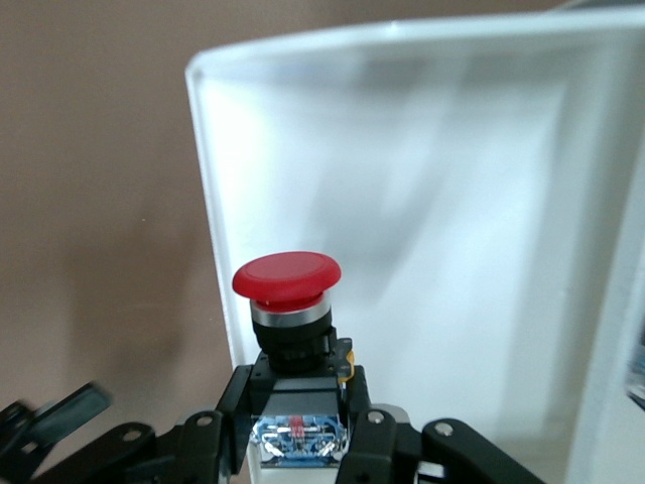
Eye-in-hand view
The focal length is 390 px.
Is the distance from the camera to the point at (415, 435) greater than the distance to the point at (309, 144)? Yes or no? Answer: No
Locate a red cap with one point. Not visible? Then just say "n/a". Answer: (288, 277)
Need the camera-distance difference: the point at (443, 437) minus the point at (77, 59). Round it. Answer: Something like -20 centimetres.
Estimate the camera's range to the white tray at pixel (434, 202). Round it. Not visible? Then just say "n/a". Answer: Approximately 29 centimetres.
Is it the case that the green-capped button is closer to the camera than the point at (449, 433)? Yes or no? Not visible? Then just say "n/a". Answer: n/a
